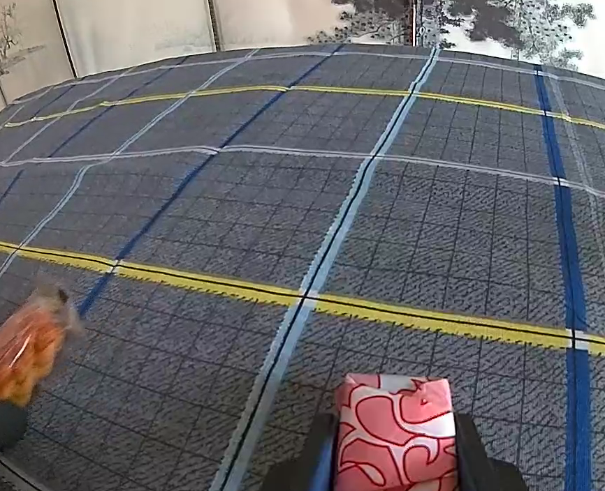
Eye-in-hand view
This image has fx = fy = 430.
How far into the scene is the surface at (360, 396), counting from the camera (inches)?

About 4.2 inches.

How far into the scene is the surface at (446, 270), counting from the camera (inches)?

About 6.6 inches.

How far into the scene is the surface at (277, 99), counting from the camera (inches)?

About 13.1 inches.

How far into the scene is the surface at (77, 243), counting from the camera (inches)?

About 8.9 inches.

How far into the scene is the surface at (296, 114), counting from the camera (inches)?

About 12.0 inches.

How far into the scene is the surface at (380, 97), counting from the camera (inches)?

About 12.3 inches.

